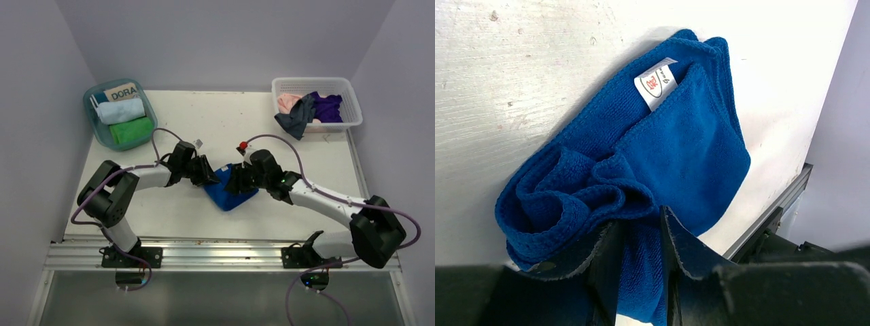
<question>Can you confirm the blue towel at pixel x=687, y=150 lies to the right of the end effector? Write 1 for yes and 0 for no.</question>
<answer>1</answer>
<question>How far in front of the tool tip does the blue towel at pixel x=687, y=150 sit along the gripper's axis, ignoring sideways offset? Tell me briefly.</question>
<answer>52 millimeters from the fingertips.</answer>
